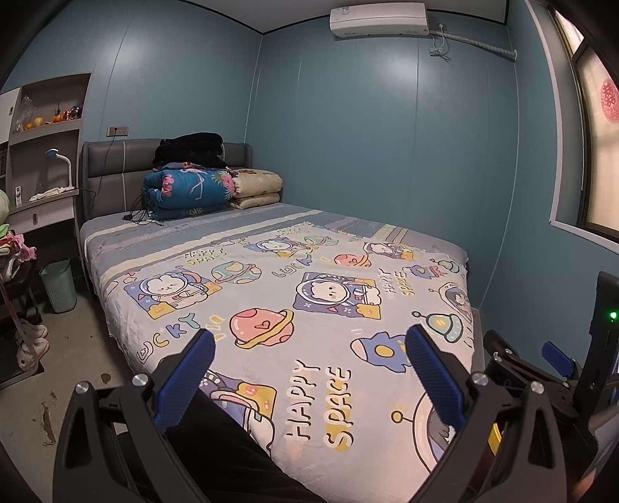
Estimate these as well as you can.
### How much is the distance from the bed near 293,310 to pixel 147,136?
2.01 metres

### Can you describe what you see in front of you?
I see a bedroom with a large bed covered in a space-themed cartoon sheet, folded bedding by the headboard, a small desk with shelves on the left and a window on the right.

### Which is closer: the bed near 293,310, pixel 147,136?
the bed near 293,310

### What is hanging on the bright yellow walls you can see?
The walls are blue, not yellow.

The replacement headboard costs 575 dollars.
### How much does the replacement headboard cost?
It costs 575 dollars.

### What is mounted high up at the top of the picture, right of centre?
A white air conditioner.

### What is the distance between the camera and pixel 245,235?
1.20 metres

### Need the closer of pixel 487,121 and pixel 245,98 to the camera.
pixel 487,121

